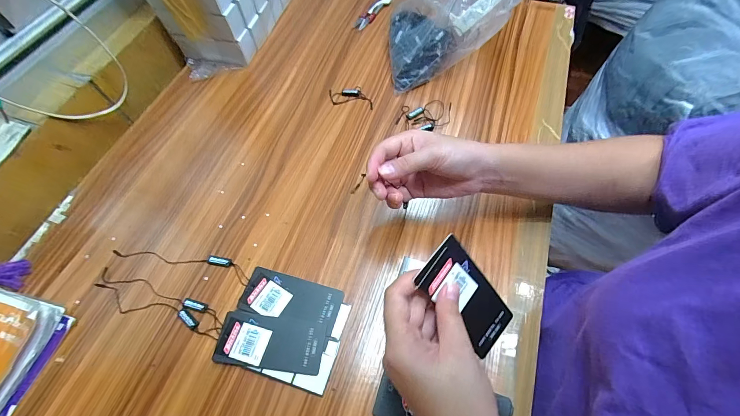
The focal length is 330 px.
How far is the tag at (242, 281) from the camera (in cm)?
37.2
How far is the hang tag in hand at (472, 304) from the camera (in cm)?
26.5
